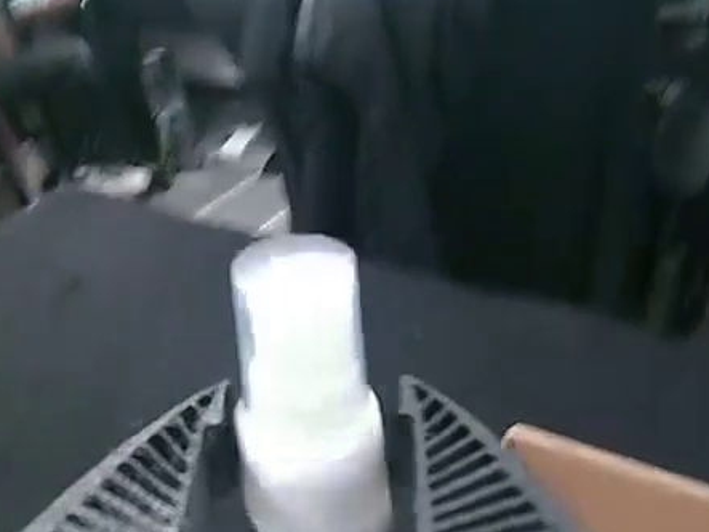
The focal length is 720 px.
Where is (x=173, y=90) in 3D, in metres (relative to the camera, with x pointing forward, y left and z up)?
(2.320, 0.583, 0.565)

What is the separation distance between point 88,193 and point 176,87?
1758mm

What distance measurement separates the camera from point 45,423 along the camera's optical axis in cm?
44.2

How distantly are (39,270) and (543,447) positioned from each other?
1.422 ft

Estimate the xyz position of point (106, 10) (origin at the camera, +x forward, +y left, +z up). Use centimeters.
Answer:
(210.6, 72.7, 74.9)

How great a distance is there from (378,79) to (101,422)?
0.366 metres

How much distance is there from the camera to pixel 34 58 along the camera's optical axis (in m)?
1.845

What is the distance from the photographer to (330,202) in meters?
0.704

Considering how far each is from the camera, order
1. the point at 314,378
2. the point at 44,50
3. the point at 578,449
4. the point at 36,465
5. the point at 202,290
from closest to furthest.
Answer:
the point at 314,378 → the point at 578,449 → the point at 36,465 → the point at 202,290 → the point at 44,50

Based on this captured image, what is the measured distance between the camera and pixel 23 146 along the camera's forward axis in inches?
76.86

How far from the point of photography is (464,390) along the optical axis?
0.429 m

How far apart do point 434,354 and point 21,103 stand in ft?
5.821

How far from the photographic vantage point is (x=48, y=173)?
6.666 ft

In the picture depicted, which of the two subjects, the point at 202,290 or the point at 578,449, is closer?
the point at 578,449

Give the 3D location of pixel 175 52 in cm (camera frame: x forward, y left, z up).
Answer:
(234.1, 58.2, 69.4)

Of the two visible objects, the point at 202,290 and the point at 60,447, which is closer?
the point at 60,447

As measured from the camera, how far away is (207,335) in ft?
1.618

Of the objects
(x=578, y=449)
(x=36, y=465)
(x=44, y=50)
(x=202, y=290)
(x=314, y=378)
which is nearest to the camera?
(x=314, y=378)

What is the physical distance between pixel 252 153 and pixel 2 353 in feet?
6.105

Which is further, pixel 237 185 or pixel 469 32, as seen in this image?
pixel 237 185

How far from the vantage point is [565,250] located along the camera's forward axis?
71.4 cm

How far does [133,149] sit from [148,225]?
68.99 inches

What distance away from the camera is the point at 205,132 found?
248.2 cm
